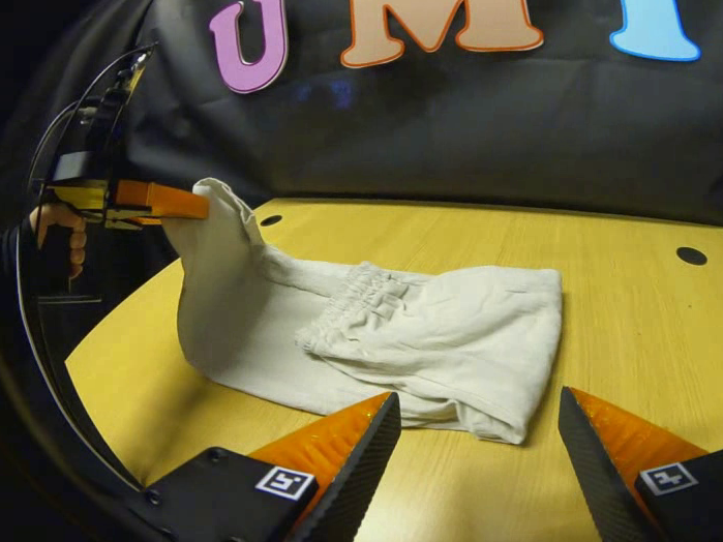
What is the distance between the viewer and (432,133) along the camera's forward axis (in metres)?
0.487

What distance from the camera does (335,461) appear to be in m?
0.096

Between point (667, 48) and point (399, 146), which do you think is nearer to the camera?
point (667, 48)

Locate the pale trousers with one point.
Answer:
(437,347)

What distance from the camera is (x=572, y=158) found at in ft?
1.287

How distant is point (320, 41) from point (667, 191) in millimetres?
660

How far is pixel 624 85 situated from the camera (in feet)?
0.873

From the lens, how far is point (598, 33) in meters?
0.238

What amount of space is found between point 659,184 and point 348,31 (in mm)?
588

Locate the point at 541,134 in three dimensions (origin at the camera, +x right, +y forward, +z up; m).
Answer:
(0.247, 0.393, 0.231)

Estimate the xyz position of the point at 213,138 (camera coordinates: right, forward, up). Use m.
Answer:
(-0.369, 0.656, 0.322)

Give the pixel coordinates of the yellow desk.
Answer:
(693, 347)

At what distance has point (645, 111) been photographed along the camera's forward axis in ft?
0.896

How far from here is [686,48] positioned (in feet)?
0.564

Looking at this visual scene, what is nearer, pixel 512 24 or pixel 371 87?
pixel 512 24

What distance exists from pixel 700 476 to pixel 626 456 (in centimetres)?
3.0

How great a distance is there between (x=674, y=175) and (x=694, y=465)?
20.29 inches

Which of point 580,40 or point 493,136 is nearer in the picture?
point 580,40

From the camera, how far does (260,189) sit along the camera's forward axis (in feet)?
2.449
